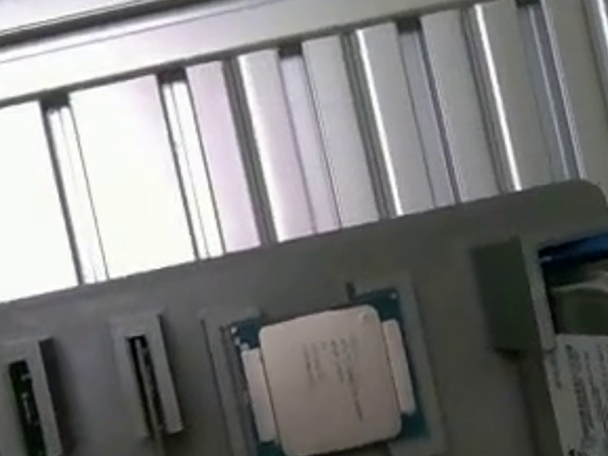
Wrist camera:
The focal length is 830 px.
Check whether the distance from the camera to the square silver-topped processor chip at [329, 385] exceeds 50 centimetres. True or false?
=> False.
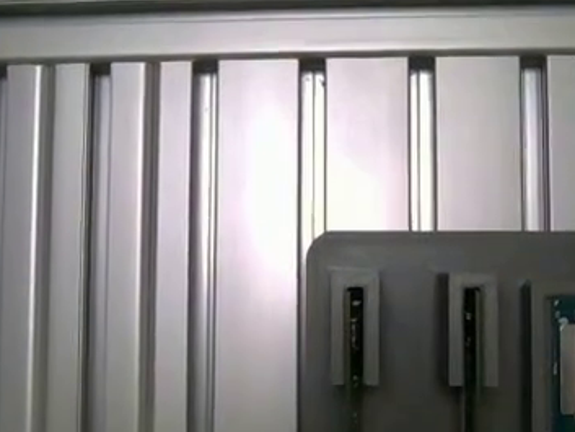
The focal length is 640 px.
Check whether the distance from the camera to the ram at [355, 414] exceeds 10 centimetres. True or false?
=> True.
